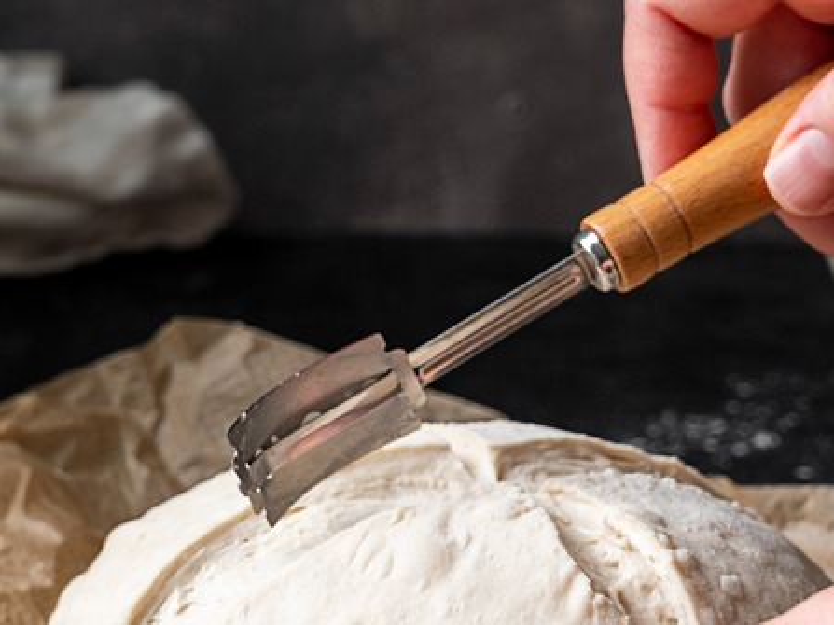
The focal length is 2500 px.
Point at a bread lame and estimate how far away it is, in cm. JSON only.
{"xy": [596, 260], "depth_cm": 45.1}
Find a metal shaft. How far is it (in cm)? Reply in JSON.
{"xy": [515, 310], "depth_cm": 45.1}
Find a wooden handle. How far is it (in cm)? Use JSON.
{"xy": [698, 194], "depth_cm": 45.5}
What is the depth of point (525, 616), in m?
0.44
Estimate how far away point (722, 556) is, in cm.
45.7
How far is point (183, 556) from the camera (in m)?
0.48
